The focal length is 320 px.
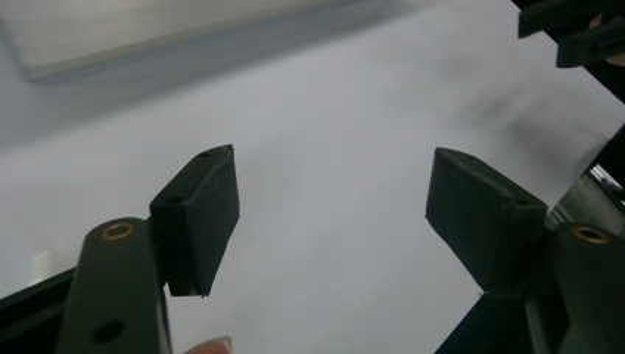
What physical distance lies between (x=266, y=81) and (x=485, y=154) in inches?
9.10

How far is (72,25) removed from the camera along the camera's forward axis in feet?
0.772

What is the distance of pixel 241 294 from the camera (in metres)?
0.203

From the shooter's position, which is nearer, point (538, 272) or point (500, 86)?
point (538, 272)

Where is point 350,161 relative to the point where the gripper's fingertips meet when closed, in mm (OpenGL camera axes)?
(27, 9, -166)

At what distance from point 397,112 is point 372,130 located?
4.0cm

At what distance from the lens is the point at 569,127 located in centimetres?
39.1

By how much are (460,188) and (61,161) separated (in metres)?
0.235

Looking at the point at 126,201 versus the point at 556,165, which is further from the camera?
the point at 556,165

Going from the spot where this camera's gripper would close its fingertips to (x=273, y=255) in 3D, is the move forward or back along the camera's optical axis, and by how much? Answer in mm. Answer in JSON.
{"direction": "forward", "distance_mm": 113}

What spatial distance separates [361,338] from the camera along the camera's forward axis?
0.214 metres

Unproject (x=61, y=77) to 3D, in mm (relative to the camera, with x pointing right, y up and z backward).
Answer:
(-181, 72, -228)

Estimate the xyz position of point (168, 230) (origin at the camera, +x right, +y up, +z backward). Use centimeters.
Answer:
(-3.3, -1.2, -7.3)

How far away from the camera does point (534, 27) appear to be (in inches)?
11.01

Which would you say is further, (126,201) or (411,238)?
(411,238)

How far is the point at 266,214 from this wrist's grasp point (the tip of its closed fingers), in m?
0.133

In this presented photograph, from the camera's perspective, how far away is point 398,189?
0.276 meters

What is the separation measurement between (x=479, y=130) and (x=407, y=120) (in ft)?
0.291

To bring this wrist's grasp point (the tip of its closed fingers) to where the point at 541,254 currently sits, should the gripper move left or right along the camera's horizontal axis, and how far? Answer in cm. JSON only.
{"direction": "right", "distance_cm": 4.8}

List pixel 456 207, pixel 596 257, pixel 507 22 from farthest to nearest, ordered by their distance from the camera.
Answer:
pixel 507 22, pixel 456 207, pixel 596 257

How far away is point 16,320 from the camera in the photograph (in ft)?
0.199

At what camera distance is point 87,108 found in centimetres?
22.5

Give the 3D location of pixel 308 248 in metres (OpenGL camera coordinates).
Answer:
(-0.003, -0.051, -0.230)

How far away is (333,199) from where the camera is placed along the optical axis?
0.829 feet

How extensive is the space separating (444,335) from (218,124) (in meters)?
0.232

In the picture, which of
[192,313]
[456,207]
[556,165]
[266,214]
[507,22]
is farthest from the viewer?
[507,22]

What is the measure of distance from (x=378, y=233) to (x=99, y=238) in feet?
0.688
